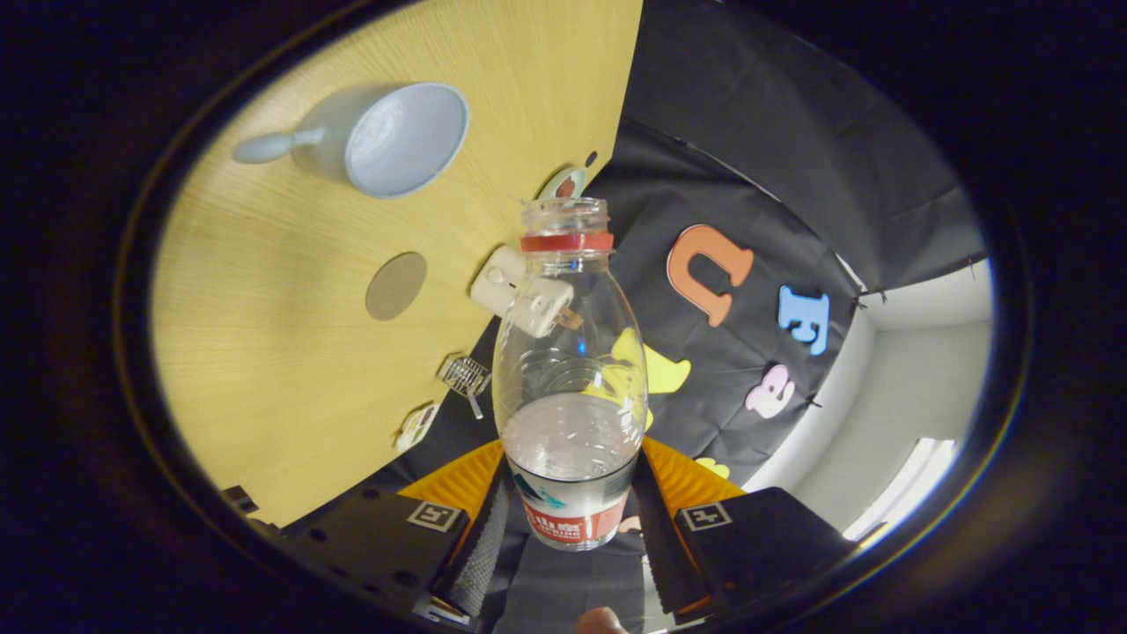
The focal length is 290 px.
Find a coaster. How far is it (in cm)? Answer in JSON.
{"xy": [396, 285], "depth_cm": 32.4}
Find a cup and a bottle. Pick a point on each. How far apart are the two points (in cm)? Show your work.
Cup: at (401, 136), depth ≈ 10.1 cm
Bottle: at (568, 379), depth ≈ 9.3 cm
Offset in the image plane ≈ 16.6 cm
Depth offset = 10.1 - 9.3 = 0.8 cm
Distance = √(offset in the image plane² + depth offset²) = √(16.6² + 0.8²) = 16.6 cm
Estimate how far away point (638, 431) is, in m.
0.105
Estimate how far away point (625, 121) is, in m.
0.810
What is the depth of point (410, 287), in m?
0.358
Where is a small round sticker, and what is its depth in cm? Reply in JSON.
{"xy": [592, 158], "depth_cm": 62.1}
